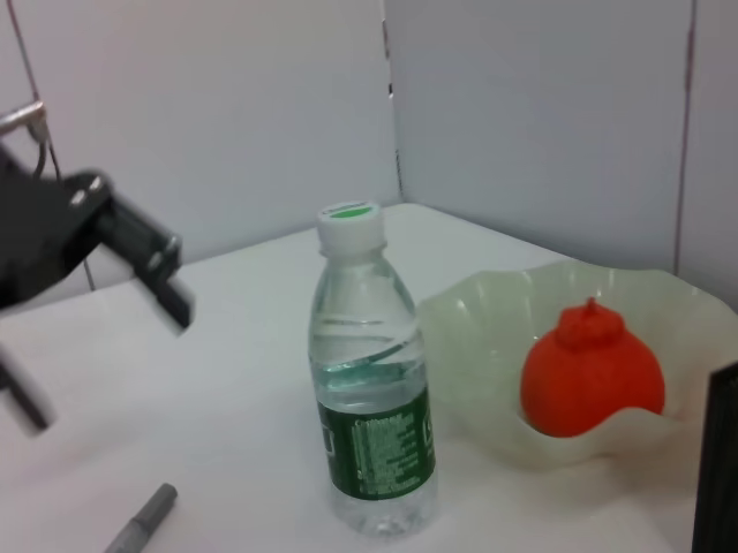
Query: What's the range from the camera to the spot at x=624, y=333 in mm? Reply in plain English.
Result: The z-distance from the camera to the spot at x=624, y=333 is 415 mm.
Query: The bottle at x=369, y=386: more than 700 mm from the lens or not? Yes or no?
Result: no
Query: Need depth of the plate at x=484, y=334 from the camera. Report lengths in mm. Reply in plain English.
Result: The photo places the plate at x=484, y=334 at a depth of 523 mm.
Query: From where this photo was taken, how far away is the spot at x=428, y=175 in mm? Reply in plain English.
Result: In camera coordinates, the spot at x=428, y=175 has a depth of 874 mm.
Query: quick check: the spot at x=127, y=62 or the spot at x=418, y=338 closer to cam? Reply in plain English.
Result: The spot at x=127, y=62 and the spot at x=418, y=338 differ in depth, and the closer of them is the spot at x=418, y=338.
